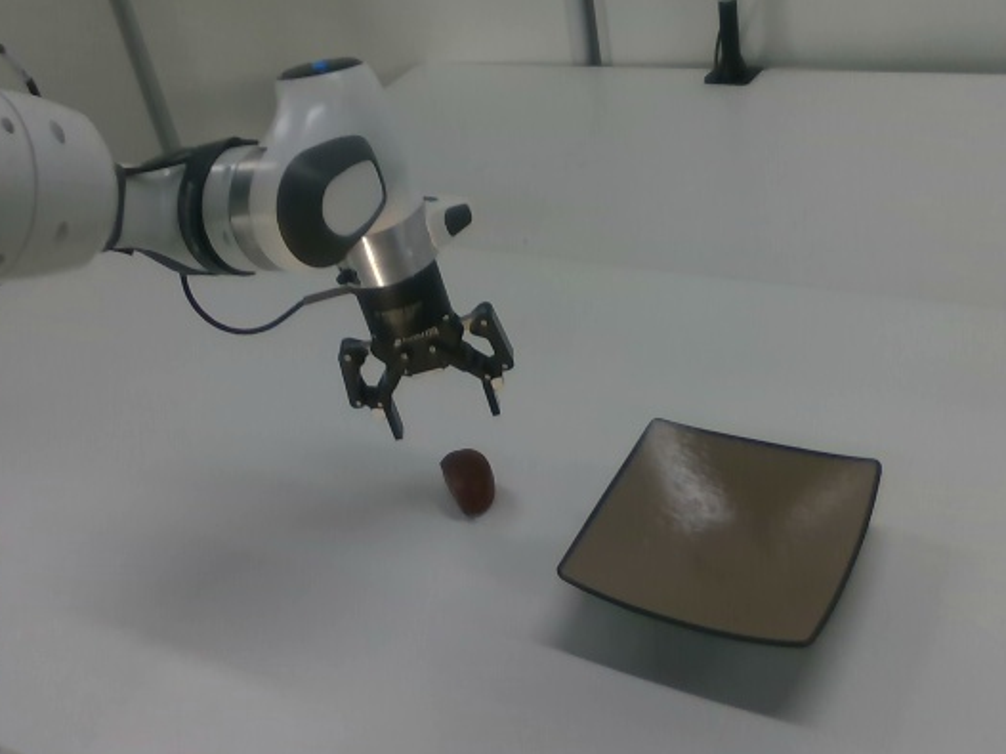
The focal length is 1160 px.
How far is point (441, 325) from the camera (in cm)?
99.8
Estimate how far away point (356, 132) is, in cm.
87.7
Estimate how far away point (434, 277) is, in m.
0.972
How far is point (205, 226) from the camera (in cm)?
85.3
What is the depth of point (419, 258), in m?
0.945
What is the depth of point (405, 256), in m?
0.936
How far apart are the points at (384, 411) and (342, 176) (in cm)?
27.4
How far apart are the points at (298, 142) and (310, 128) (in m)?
0.016
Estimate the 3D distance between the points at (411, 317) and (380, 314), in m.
0.026
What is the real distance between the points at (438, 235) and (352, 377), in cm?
15.5
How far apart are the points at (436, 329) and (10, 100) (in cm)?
44.5
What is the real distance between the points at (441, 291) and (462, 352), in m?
0.074
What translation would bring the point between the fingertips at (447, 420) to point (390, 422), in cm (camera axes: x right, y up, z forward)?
-5.1, 0.0, -1.4
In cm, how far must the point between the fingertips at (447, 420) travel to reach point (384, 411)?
6.0
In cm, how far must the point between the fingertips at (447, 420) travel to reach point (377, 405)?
6.9
